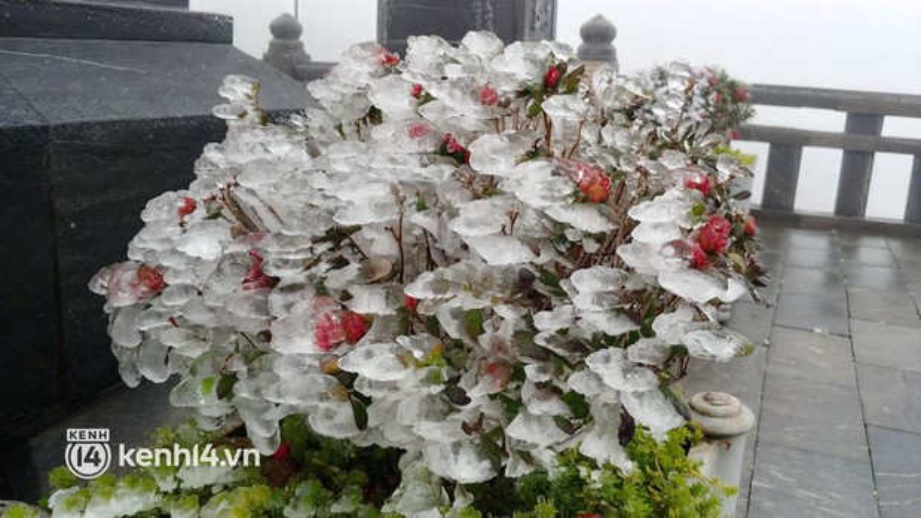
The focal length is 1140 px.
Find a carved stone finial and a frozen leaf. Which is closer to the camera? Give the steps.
Carved stone finial: at (287, 46), depth ~ 454.6 cm
Frozen leaf: at (716, 343), depth ~ 83.9 cm
Comparison: 83.9 < 454.6
Closer: frozen leaf
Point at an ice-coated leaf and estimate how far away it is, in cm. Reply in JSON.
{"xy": [501, 250], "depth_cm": 85.8}
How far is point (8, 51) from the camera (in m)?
1.34
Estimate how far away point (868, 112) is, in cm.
344.0
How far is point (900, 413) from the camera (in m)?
1.90
